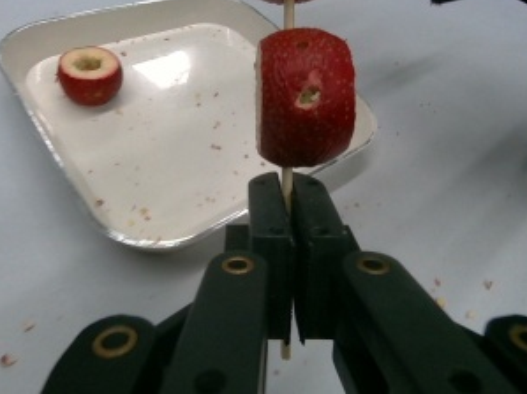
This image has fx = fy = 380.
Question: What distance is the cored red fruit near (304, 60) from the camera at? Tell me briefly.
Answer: The distance between the lens and the cored red fruit near (304, 60) is 6.8 centimetres.

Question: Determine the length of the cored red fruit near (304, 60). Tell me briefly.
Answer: From one end to the other, the cored red fruit near (304, 60) is roughly 2.6 centimetres.

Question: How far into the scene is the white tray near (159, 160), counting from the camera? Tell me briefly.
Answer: The white tray near (159, 160) appears at a camera distance of 17.4 centimetres.

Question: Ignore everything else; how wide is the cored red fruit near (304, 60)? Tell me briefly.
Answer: In reality, the cored red fruit near (304, 60) is 1.8 centimetres wide.

